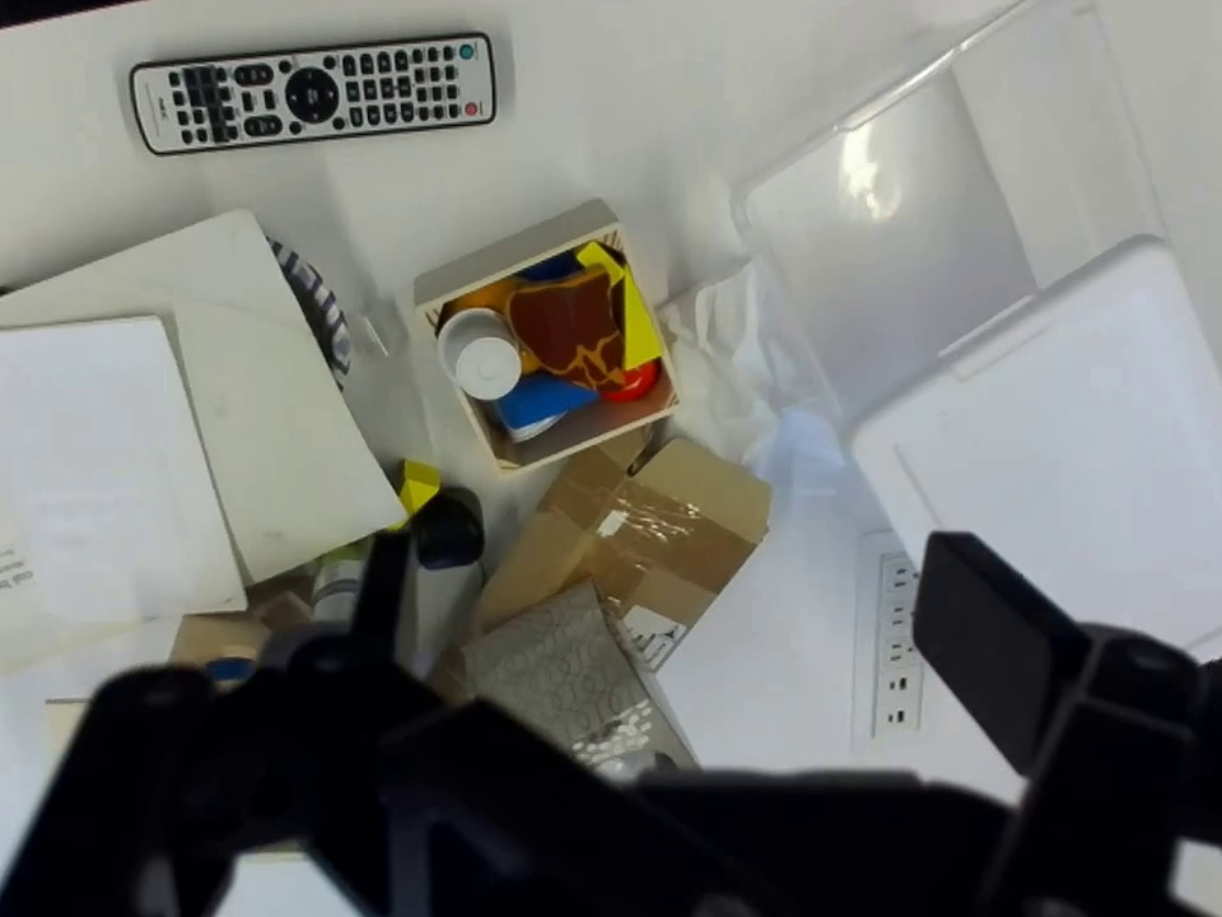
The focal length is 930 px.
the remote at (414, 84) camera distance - 53.8 cm
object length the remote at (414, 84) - 20.4 cm
